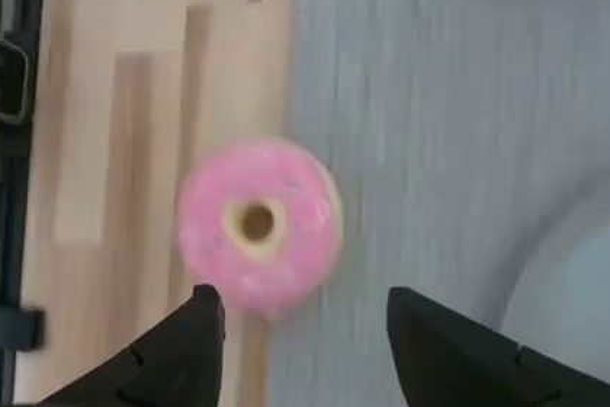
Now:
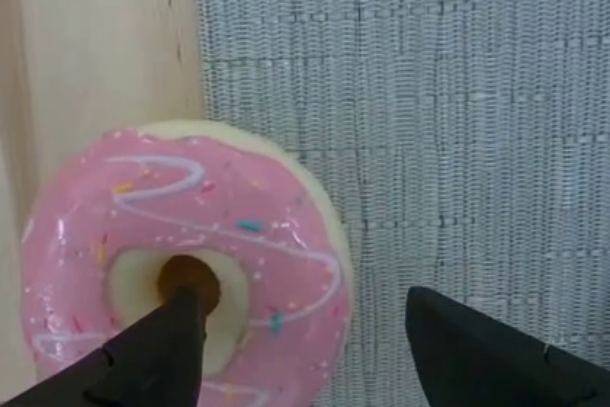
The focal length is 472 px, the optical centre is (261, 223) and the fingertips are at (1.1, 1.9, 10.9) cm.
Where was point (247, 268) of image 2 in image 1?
[286, 207]
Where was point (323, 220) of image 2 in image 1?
[326, 186]
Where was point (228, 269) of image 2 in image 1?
[277, 206]
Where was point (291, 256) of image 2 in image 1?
[307, 201]
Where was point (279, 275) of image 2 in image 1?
[301, 210]
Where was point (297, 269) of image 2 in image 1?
[310, 207]
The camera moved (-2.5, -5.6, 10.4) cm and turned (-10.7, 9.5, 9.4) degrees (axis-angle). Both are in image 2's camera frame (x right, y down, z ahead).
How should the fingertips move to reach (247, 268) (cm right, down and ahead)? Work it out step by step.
In image 1: (286, 207)
Lens distortion: small
With the camera's turn undone = (286, 207) rotated by (10.7, -9.5, -9.4) degrees = (197, 120)
Disparity in y = 120 - 268 = -148 px
Pixels from centre = 120 - 223 = -103 px
Depth = (focal length × move down - pixels from centre × move ahead) / disparity = (472 × (-5.6) - (-103) × 10.4) / (-148) = (-2643.2 - (-1071.2)) / (-148) = -1572 / (-148) = 10.6 cm
Right of the camera = (x - centre x) × depth / focal length = (247 - 261) × 10.6 / 472 = -0.3 cm
Down from the camera = (y - centre y) × depth / focal length = (268 - 223) × 10.6 / 472 = 1.0 cm
From the fingertips = (right, down, depth) - fingertips = (-0.3, 1.0, 10.6) - (1.1, 1.9, 10.9) = (-1.4, -0.9, -0.3) cm
Between the fingers? yes
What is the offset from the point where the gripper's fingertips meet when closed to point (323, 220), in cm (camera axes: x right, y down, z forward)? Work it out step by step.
In image 1: (326, 186)
Lens distortion: small
With the camera's turn undone = (326, 186) rotated by (10.7, -9.5, -9.4) degrees = (234, 92)
Disparity in y = 92 - 220 = -128 px
Pixels from centre = 92 - 223 = -131 px
Depth = (focal length × move down - pixels from centre × move ahead) / disparity = (472 × (-5.6) - (-131) × 10.4) / (-128) = (-2643.2 - (-1362.4)) / (-128) = -1280.8 / (-128) = 10.0 cm
Right of the camera = (x - centre x) × depth / focal length = (323 - 261) × 10.0 / 472 = 1.3 cm
Down from the camera = (y - centre y) × depth / focal length = (220 - 223) × 10.0 / 472 = -0.1 cm
From the fingertips = (right, down, depth) - fingertips = (1.3, -0.1, 10.0) - (1.1, 1.9, 10.9) = (0.2, -2.0, -0.9) cm
Between the fingers? no
